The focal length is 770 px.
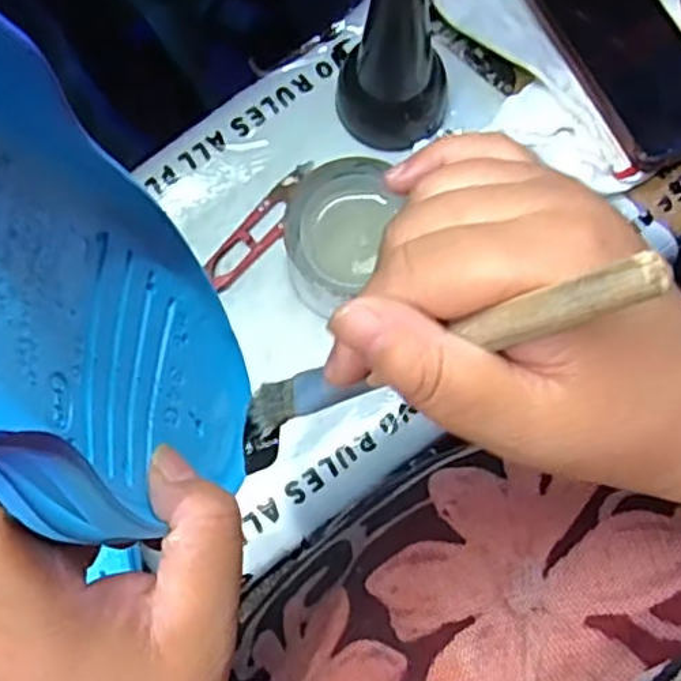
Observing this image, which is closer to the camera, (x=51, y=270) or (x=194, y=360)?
(x=51, y=270)

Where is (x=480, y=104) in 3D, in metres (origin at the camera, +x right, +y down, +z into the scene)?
(0.089, -0.152, 0.501)

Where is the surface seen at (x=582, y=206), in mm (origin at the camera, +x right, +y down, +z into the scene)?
(63, -35, 202)

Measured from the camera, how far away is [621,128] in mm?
473

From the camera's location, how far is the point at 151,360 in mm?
233

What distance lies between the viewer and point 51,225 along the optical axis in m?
0.175

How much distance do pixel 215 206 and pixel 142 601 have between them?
0.315m

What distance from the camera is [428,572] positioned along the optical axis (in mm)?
283

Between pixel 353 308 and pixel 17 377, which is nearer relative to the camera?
pixel 17 377

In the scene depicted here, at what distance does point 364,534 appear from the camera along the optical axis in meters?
0.326

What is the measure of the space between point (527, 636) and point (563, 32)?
1.282 feet

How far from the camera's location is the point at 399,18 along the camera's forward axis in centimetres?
40.7

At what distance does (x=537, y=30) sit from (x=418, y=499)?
33.4 centimetres

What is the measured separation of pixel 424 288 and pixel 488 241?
19 millimetres

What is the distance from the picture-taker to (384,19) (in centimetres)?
40.6

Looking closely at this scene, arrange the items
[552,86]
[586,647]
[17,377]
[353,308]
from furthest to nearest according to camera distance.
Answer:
[552,86] > [586,647] > [353,308] > [17,377]

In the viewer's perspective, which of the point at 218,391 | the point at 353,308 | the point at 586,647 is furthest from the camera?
the point at 218,391

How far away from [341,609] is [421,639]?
0.041 meters

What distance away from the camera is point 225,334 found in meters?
0.267

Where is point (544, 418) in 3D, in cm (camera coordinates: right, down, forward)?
(5.2, 2.0, 19.9)

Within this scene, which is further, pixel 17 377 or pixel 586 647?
pixel 586 647

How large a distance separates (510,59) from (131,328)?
36.8 centimetres

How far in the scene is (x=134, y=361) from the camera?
0.223 m
